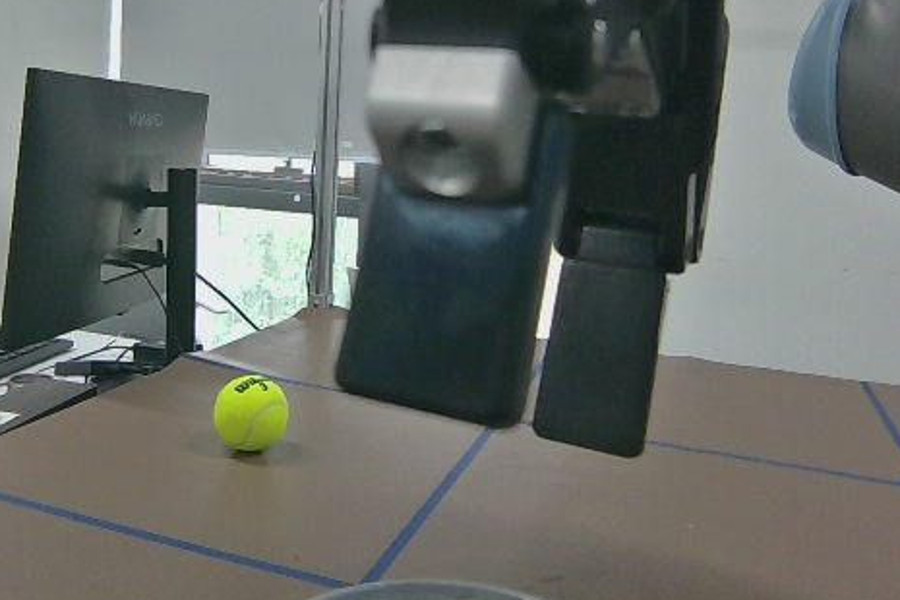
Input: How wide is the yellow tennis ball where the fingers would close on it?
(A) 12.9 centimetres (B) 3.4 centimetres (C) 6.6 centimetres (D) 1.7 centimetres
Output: (C)
